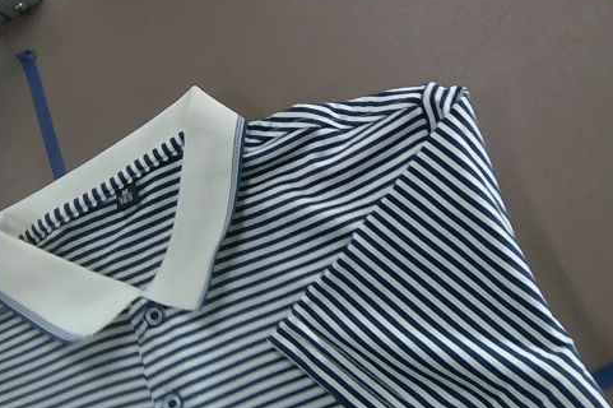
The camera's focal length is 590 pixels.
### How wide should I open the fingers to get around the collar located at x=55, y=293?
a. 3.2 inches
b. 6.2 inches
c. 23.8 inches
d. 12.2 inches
b. 6.2 inches

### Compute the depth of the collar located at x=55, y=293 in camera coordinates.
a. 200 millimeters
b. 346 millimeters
b. 346 millimeters

